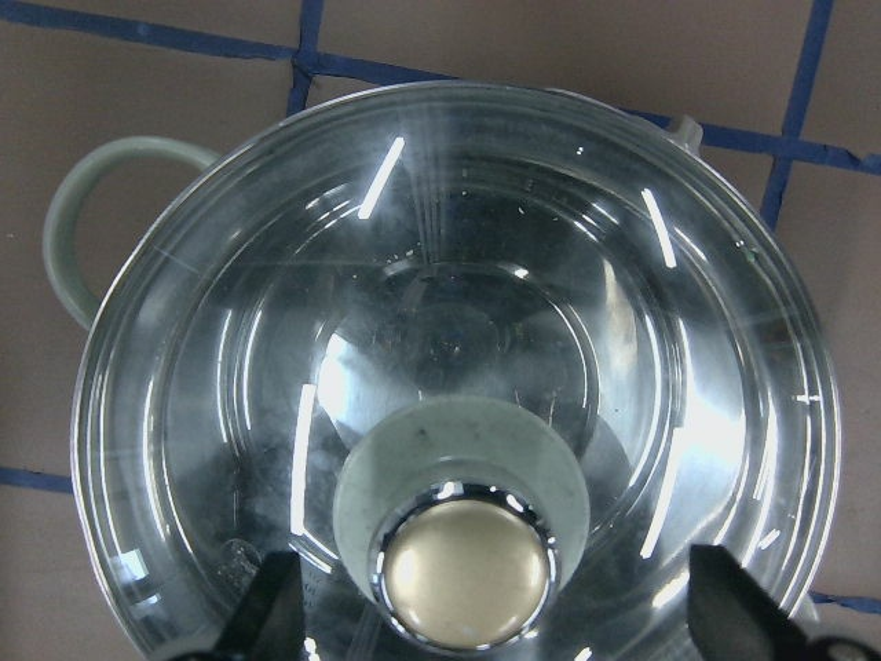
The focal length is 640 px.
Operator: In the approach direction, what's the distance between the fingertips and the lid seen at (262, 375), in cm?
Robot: 7.5
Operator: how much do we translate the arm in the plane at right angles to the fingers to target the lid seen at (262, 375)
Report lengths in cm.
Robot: 7.7 to the left, then 3.3 up
